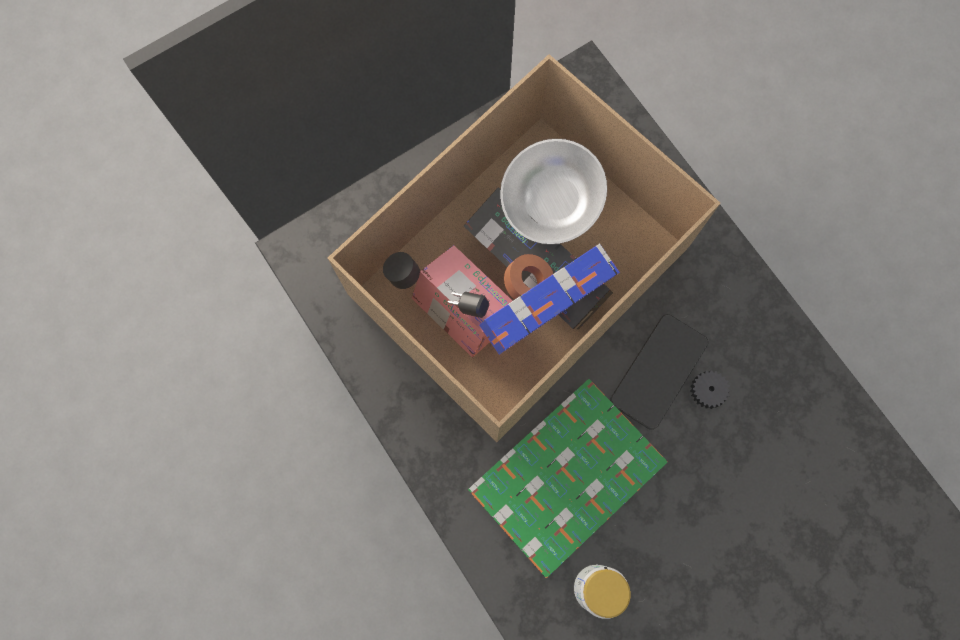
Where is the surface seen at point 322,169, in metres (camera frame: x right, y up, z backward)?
(-0.306, 0.293, -1.648)

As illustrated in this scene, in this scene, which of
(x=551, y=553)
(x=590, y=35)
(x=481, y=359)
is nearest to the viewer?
(x=551, y=553)

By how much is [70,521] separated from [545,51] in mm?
1719

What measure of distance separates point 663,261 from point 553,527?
1.241 feet

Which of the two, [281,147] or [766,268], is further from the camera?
[281,147]

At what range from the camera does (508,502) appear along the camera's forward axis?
1.132 m

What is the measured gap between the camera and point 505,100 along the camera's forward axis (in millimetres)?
1112

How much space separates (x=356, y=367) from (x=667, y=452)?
1.469ft

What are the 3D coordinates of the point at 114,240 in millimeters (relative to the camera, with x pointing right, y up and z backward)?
(-953, 207, -2208)

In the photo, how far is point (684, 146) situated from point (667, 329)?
47.58 inches

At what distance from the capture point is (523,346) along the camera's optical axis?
3.927ft

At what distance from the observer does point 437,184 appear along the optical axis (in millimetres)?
1149

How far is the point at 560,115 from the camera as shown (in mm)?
1224

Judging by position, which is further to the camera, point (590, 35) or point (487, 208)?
point (590, 35)

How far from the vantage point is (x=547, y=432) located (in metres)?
1.154

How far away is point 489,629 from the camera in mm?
1972

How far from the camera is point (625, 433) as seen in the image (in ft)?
3.785
